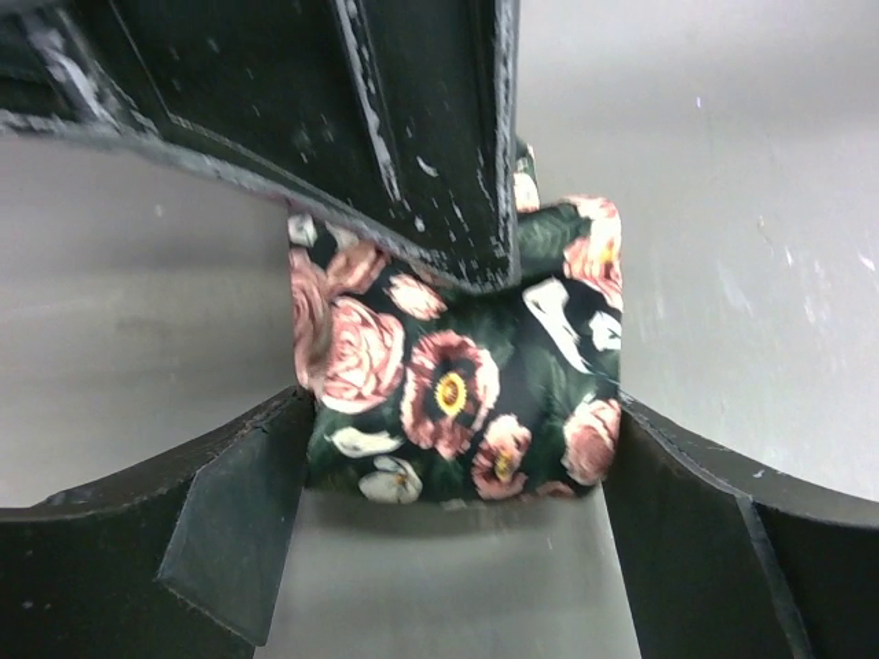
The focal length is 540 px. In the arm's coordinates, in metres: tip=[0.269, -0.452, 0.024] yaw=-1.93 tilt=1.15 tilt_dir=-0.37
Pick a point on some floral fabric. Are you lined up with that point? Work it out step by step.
Floral fabric: pixel (459, 397)
Where the gripper would land, going straight down: (450, 399)
Error right in the picture ≈ 0.002 m
Error up in the picture ≈ -0.005 m
Picture right, in the arm's axes = (cos(yaw), sin(yaw)) = (cos(-1.93), sin(-1.93)) = (-0.352, -0.936)
Picture up, in the arm's axes = (-sin(yaw), cos(yaw)) = (0.936, -0.352)
Move = error right · picture right + error up · picture up = 0.002 · (-0.352, -0.936) + (-0.005) · (0.936, -0.352) = (-0.005, 0.000) m
Target = tip + move = (0.269, -0.452) + (-0.005, 0.000) = (0.264, -0.452) m
Distance to move = √((-0.005)² + 0.000²) = 0.005 m
Lined up (within 0.02 m)? 0.005 < 0.02, so yes
